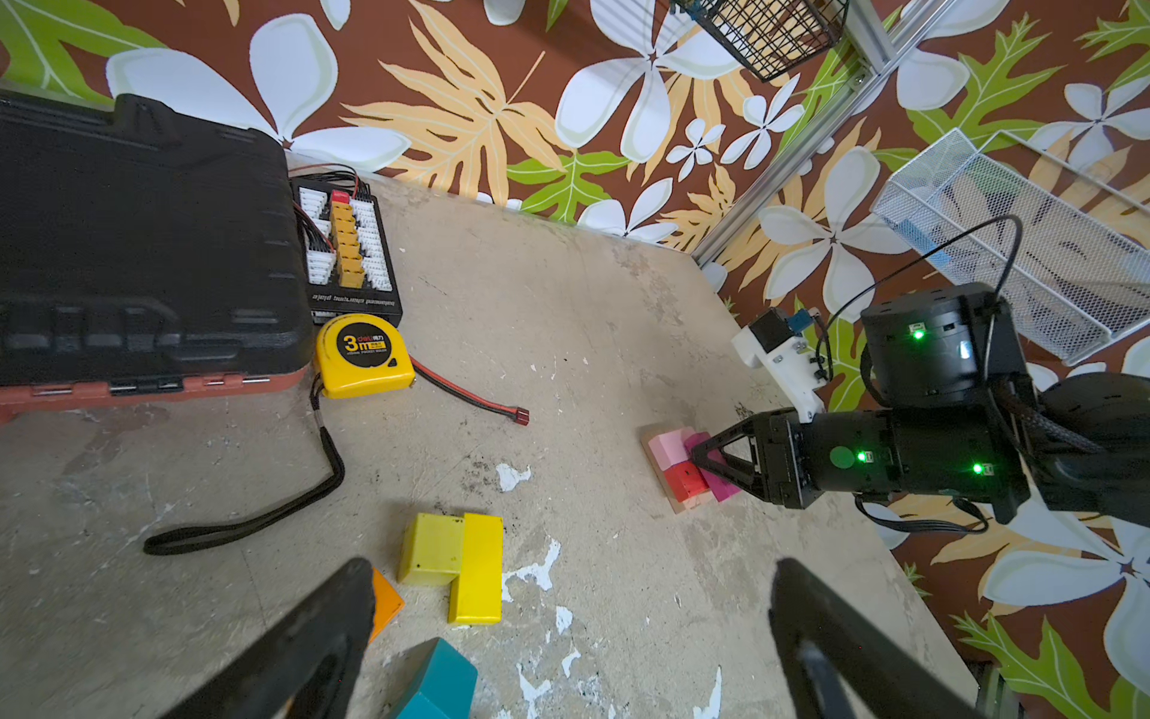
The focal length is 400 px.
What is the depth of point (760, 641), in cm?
35.5
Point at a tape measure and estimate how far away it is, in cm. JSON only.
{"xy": [364, 355], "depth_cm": 27.8}
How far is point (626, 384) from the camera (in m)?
0.459
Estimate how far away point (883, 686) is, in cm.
6.3
